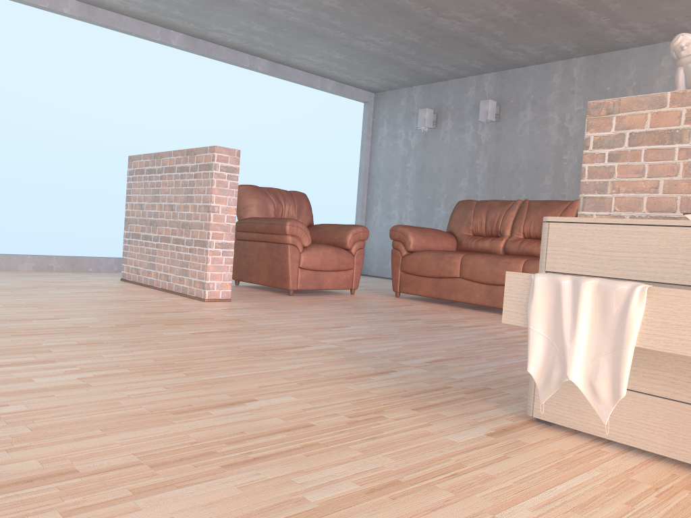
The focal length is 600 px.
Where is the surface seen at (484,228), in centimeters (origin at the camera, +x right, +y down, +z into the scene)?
(129, -28, 553)

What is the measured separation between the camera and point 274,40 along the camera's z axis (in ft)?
20.2

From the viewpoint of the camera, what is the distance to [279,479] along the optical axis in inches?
48.5

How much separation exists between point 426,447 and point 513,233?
4054 millimetres

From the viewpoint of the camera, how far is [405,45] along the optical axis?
19.7 feet

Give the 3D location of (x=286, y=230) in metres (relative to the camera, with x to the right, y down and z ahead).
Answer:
(-0.47, -0.23, 4.74)

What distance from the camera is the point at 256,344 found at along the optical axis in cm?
267

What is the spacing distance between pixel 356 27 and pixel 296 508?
522cm

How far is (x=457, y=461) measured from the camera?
1411mm

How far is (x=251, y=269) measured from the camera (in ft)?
17.0

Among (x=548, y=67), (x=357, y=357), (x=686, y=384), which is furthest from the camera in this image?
(x=548, y=67)

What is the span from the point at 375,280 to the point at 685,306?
6.16 metres

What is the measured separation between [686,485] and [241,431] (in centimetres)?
105

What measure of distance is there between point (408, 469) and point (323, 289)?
374cm

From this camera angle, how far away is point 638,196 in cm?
200

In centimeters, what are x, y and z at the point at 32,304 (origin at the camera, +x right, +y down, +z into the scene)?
(-177, 26, 337)

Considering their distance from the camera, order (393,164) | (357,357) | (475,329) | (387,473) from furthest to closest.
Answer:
(393,164), (475,329), (357,357), (387,473)

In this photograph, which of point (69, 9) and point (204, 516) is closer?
point (204, 516)

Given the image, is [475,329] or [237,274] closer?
[475,329]

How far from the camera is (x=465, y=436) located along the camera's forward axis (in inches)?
63.0

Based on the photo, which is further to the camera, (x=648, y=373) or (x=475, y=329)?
(x=475, y=329)

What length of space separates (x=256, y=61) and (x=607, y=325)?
6.11 metres

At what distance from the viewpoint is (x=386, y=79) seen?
736 cm
